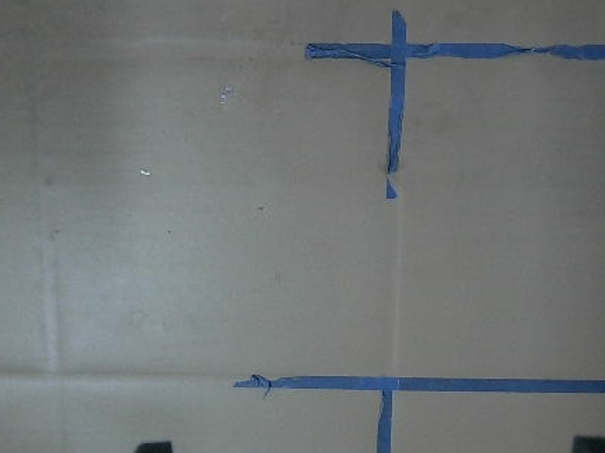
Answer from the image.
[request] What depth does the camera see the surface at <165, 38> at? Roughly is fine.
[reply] Around 45 cm
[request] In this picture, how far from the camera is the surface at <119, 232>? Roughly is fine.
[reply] Around 47 cm
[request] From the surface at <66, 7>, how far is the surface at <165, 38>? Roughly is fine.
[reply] Around 7 cm
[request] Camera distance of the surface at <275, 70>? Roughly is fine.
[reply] Around 45 cm
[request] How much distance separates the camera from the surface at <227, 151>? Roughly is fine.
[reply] Around 46 cm
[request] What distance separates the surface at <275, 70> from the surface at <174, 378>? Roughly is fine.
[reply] Around 24 cm
